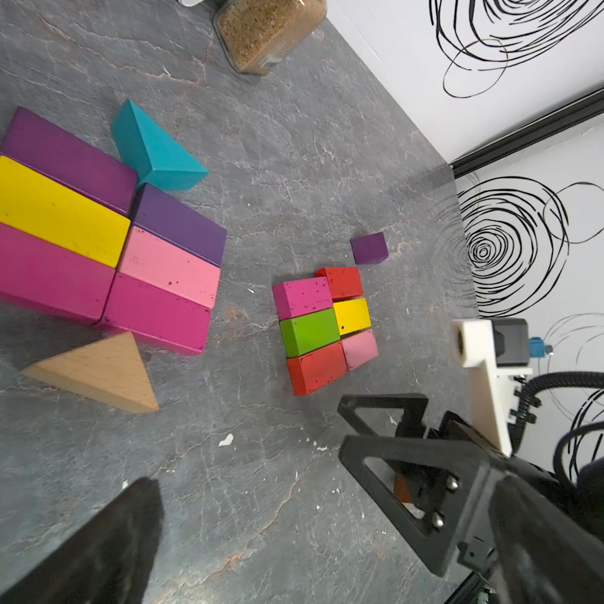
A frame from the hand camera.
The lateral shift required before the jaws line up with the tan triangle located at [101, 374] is 10.2 centimetres left.
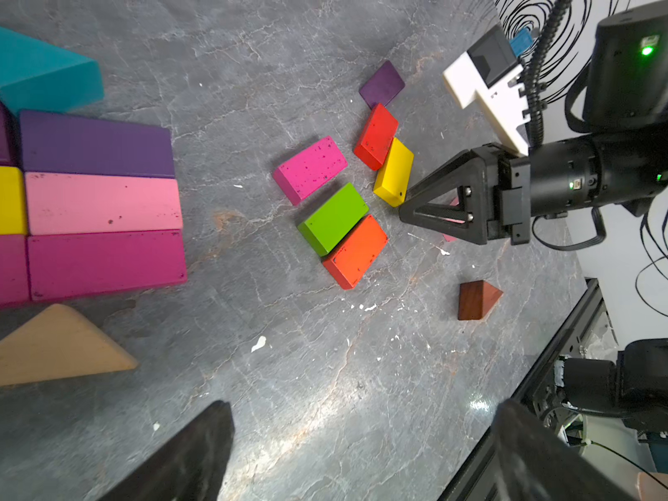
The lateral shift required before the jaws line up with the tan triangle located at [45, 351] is 12.8 centimetres left.
